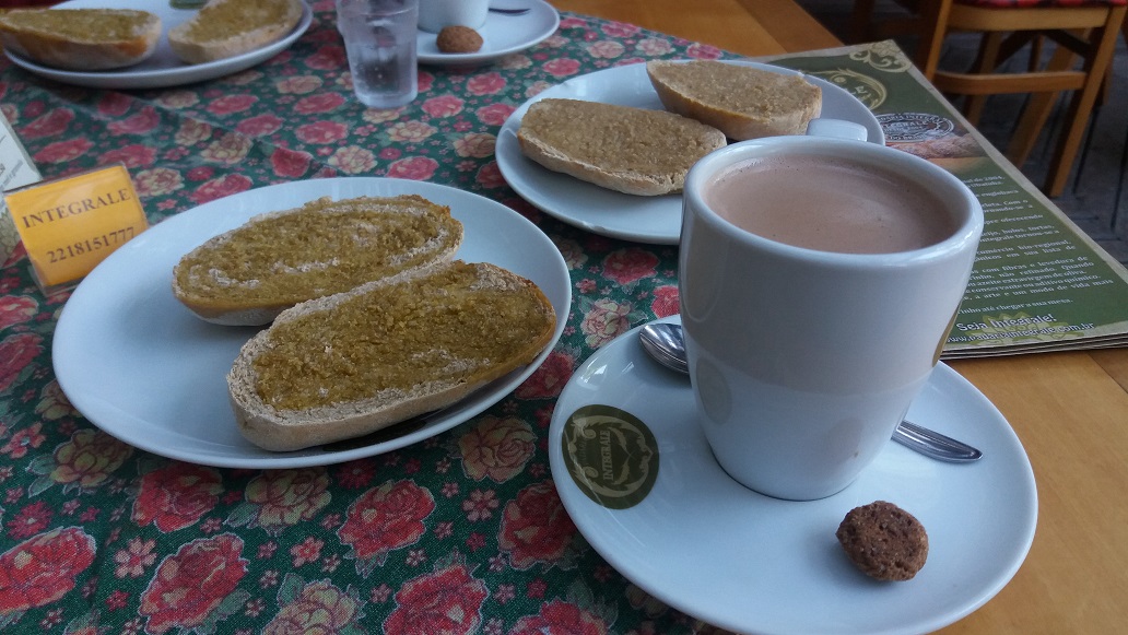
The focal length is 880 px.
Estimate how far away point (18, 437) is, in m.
0.30
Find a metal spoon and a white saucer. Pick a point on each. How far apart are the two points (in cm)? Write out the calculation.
Metal spoon: at (906, 433), depth ≈ 26.5 cm
White saucer: at (191, 357), depth ≈ 32.5 cm
Difference across the image ≈ 24.2 cm
Depth difference = 32.5 − 26.5 = 6.0 cm
Distance = √(difference across the image² + depth difference²) = √(24.2² + 6.0²) = 24.9 cm
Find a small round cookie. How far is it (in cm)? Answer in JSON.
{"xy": [883, 540], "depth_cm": 22.7}
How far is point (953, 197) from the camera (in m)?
0.23
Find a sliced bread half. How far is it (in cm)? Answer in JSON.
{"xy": [386, 353], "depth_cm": 30.0}
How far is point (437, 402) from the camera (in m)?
0.28
